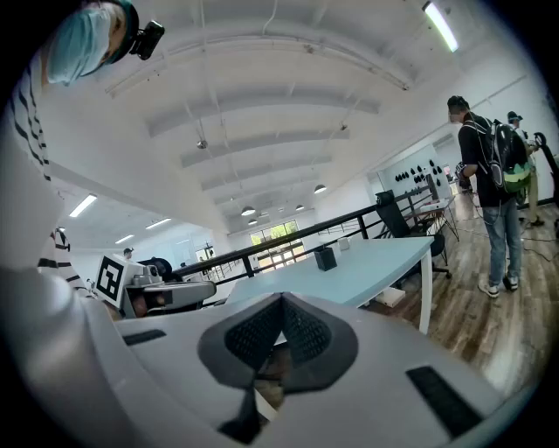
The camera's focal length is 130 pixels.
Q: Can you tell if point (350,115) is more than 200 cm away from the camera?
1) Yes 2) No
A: 1
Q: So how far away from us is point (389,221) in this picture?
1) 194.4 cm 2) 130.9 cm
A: 2
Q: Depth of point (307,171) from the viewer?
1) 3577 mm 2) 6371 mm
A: 2
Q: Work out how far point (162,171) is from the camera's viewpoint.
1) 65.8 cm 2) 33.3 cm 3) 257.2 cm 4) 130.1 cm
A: 3
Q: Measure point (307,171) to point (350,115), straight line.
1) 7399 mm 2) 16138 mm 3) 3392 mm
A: 3
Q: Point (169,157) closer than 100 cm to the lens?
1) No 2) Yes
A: 1
